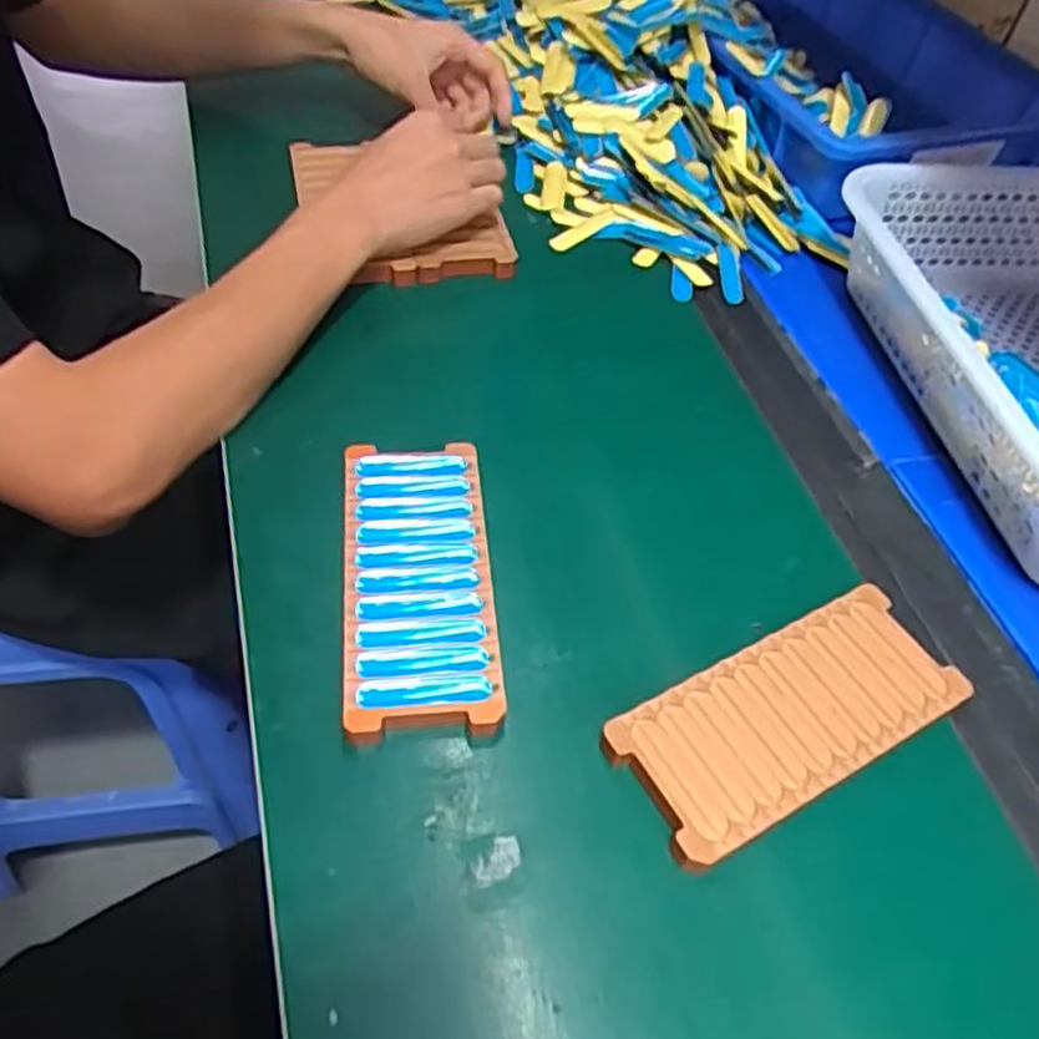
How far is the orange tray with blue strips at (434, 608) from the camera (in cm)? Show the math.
Edge pixels: (368, 443), (373, 741)
Real size ≈ 15.6 cm
Size in pixels = √((373 − 368)² + (741 − 443)²) = 298 px
Focal length ≈ 870 px
Depth = focal length × real size ÷ size in pixels = 870 × 15.6 ÷ 298 = 45.5 cm
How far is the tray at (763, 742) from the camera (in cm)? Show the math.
Edge pixels: (671, 850), (955, 667)
Real size ≈ 16.4 cm
Size in pixels = √((955 − 671)² + (850 − 667)²) = 338 px
Depth = focal length × real size ÷ size in pixels = 870 × 16.4 ÷ 338 = 42.2 cm
